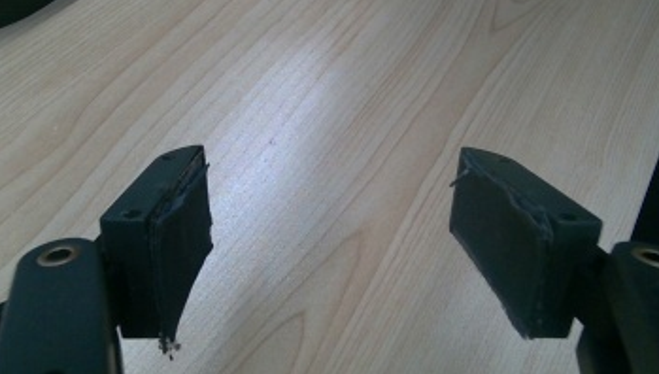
Question: i need the depth for the spot at (72, 282)
A. 6 cm B. 4 cm C. 1 cm D. 2 cm
Answer: A

Question: Roughly how far is the spot at (72, 282) from the spot at (501, 193) in the actual scene?
A. 21 cm B. 5 cm C. 8 cm D. 13 cm
Answer: C

Question: Taking depth into account, what's the distance between the spot at (491, 87) and the spot at (84, 99)?
A. 6 cm B. 19 cm C. 8 cm D. 13 cm
Answer: B

Question: Compare the spot at (380, 214) with the spot at (501, 193): which one is closer to the camera?
A. the spot at (501, 193) B. the spot at (380, 214)
Answer: A

Question: What's the depth of the spot at (491, 242) in this frame?
A. 20 cm B. 10 cm
Answer: B

Question: does the spot at (84, 99) sit further than 9.5 cm away from the lens
A. Yes B. No
Answer: A

